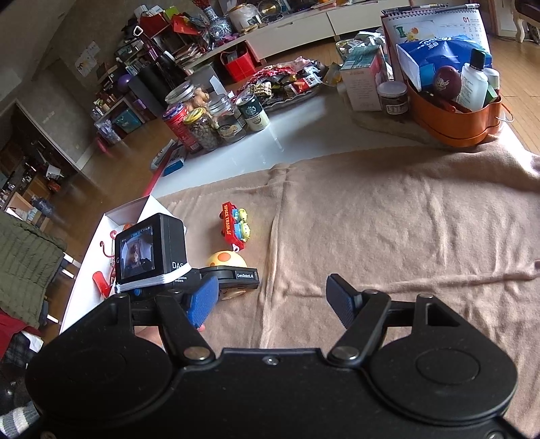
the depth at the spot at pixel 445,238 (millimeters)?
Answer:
280 millimeters or so.
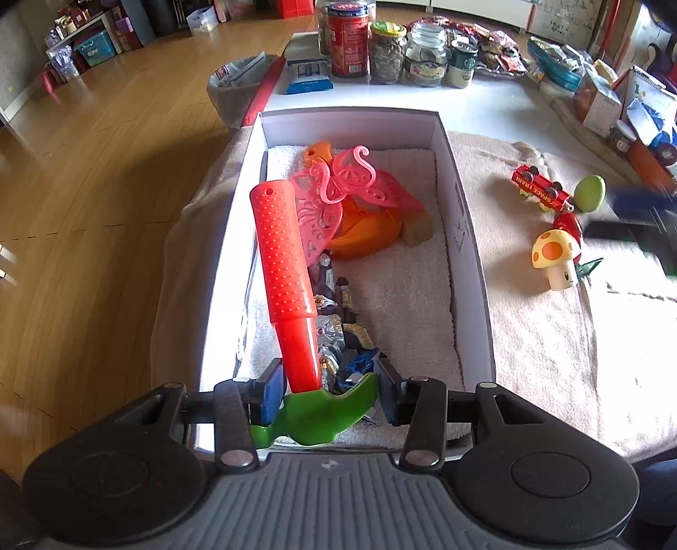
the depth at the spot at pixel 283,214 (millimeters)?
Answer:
163 millimeters or so.
